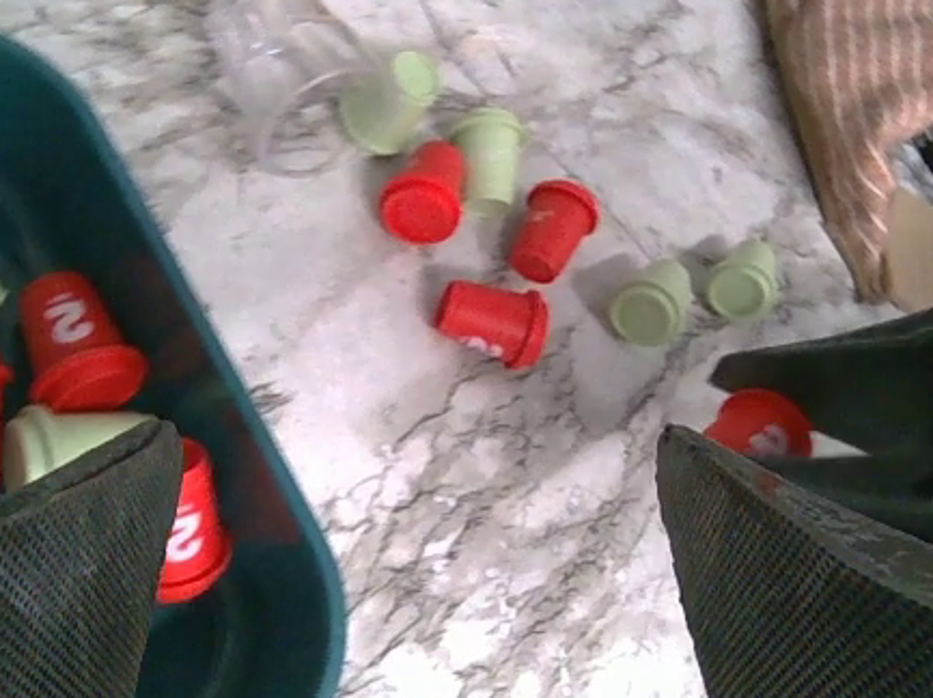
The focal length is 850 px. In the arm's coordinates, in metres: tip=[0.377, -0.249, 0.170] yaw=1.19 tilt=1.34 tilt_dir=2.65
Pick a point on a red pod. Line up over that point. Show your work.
Red pod: at (87, 369)
Going straight down, the gripper lands at: (206, 563)
Gap right in the picture ≈ -0.044 m
Gap up in the picture ≈ 0.056 m
Picture right, in the arm's axes = (cos(yaw), sin(yaw)) = (cos(1.19), sin(1.19)) = (0.372, 0.928)
Picture up, in the arm's axes = (-sin(yaw), cos(yaw)) = (-0.928, 0.372)
Move = gap right * picture right + gap up * picture up = -0.044 * (0.372, 0.928) + 0.056 * (-0.928, 0.372) = (-0.068, -0.020) m
Target = tip + move = (0.377, -0.249) + (-0.068, -0.020) = (0.309, -0.269) m
Distance to move = sqrt((-0.068)^2 + (-0.020)^2) = 0.071 m
Lined up already (within 0.02 m)? 0.071 >= 0.02, so no
